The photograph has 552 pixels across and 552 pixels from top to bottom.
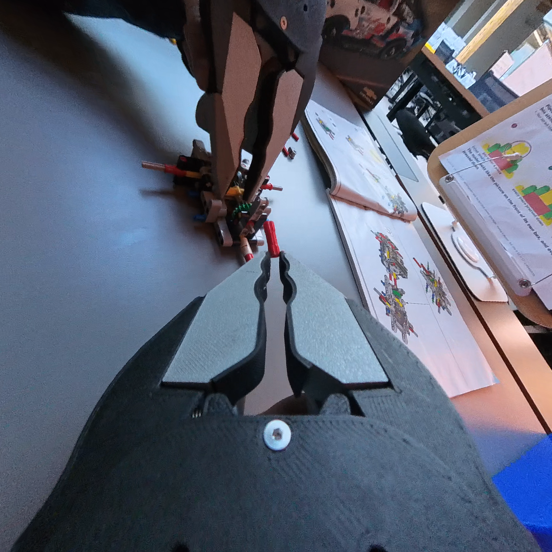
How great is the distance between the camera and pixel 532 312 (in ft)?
1.061

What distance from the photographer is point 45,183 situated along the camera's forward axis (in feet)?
0.492

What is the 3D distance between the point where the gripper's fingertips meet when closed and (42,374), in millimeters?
133

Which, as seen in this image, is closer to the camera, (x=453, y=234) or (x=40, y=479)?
(x=40, y=479)

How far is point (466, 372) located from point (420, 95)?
9.492 feet

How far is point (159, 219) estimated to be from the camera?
17.8cm

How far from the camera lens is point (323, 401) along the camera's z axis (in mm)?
71

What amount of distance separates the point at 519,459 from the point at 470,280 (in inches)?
10.72

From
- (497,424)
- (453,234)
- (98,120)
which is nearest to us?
(98,120)

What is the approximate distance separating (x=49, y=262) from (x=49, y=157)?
8.3 centimetres

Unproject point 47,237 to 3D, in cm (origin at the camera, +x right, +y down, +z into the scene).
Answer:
(-13.5, -2.3, 13.7)

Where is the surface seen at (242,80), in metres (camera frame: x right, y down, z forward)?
(-0.022, -0.126, 0.150)

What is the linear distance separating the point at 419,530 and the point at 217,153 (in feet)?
0.626

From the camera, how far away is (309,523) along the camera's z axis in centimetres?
3.9

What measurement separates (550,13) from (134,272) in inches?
326.14

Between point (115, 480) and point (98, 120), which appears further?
point (98, 120)

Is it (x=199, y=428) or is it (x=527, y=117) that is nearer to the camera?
(x=199, y=428)

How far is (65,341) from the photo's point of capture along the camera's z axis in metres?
0.120

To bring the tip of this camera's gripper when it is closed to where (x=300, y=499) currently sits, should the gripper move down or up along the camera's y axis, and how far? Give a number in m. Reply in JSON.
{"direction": "down", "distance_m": 0.054}

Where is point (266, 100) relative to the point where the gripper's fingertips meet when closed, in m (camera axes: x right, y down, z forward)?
(-0.007, -0.117, 0.021)

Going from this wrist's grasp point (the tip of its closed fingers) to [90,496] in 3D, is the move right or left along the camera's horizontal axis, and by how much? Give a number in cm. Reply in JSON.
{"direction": "left", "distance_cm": 3.3}

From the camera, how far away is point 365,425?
2.02 inches

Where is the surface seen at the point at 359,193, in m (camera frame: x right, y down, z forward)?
(0.119, -0.118, 0.330)

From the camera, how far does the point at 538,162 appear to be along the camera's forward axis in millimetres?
342

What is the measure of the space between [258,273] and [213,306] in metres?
0.029

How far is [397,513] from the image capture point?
40mm

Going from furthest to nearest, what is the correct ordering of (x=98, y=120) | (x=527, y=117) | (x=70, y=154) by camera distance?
1. (x=527, y=117)
2. (x=98, y=120)
3. (x=70, y=154)
